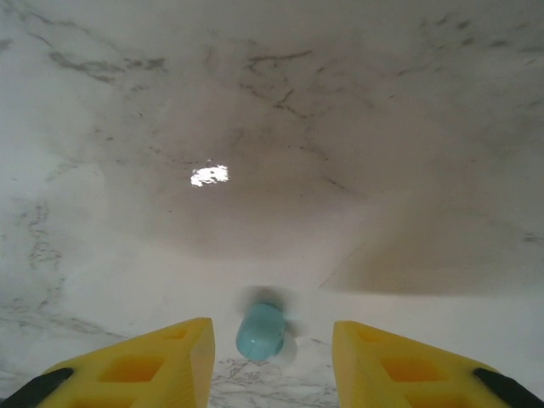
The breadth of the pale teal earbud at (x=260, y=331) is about 0.015 metres.
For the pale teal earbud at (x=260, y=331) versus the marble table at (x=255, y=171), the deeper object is the pale teal earbud.
